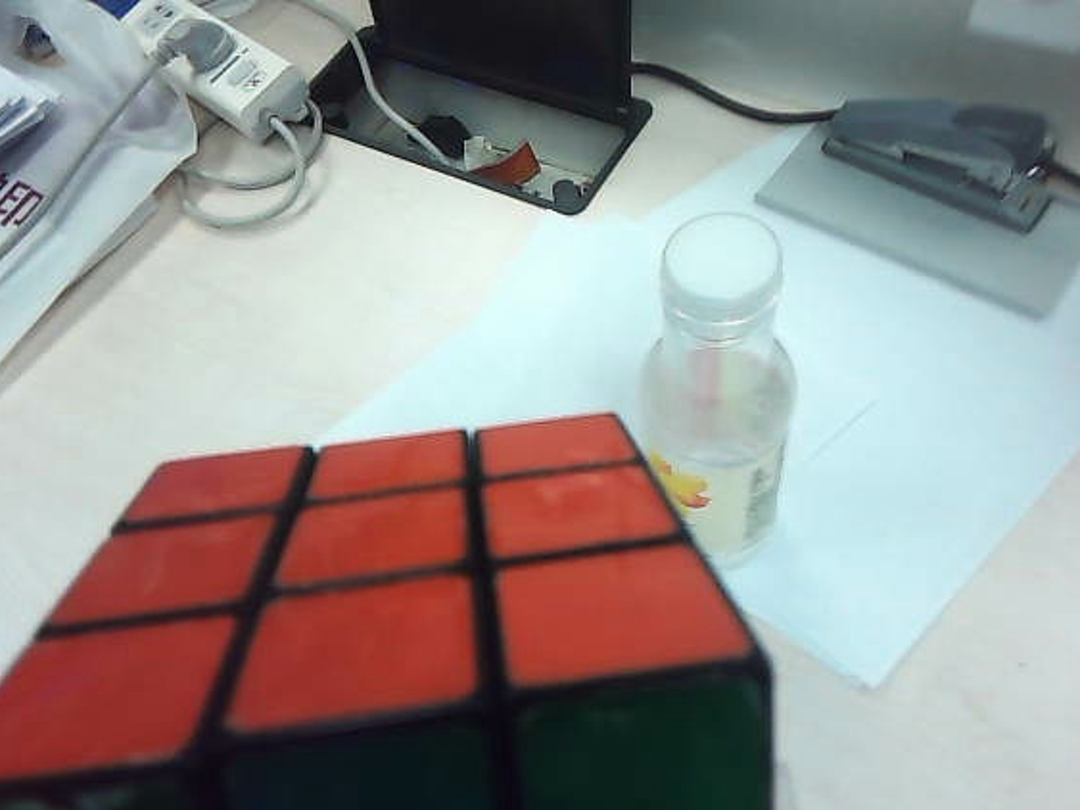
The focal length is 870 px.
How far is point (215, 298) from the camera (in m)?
0.597
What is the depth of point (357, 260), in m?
0.593
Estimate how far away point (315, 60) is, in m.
0.703
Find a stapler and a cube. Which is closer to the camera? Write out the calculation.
Stapler: pixel (946, 137), depth ≈ 50.6 cm
Cube: pixel (394, 595), depth ≈ 7.8 cm
Depths: 7.8 < 50.6
Answer: cube
